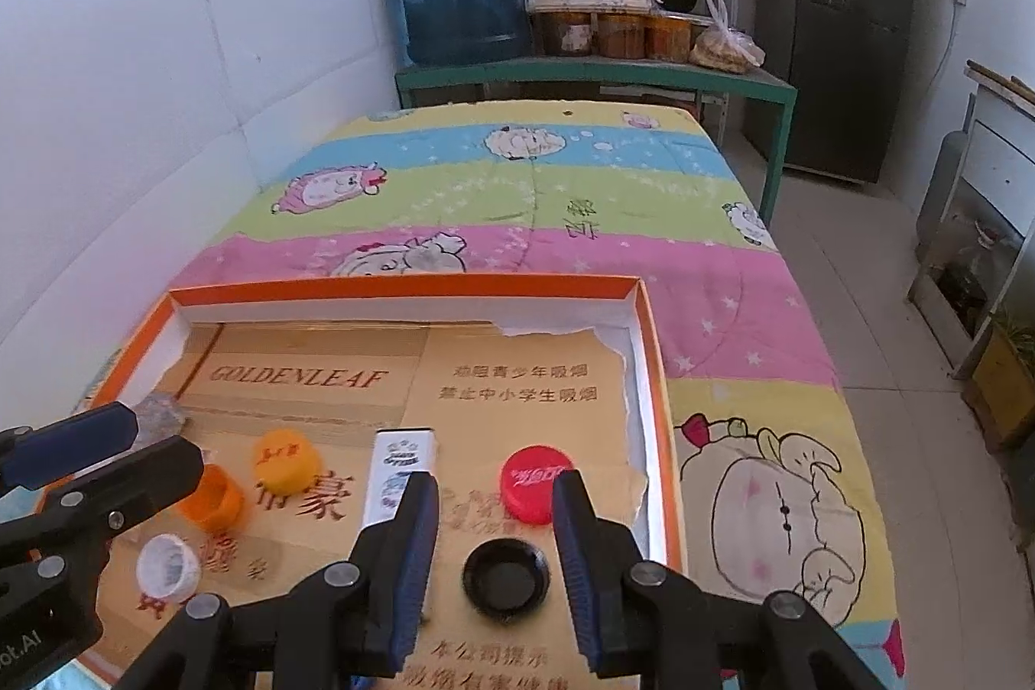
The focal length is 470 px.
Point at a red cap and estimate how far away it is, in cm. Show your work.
Pixel: (527, 476)
Edge pixels: (515, 519), (546, 446)
Span in the image = √((546 − 515)² + (519 − 446)²) = 79 px
True span ≈ 3.1 cm
Depth = focal length × true span ÷ span in the image = 470 × 3.1 ÷ 79 = 18.4 cm
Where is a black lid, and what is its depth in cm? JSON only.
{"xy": [505, 576], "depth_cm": 15.1}
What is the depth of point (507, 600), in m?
0.146
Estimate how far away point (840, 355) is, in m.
0.903
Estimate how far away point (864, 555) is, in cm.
14.3
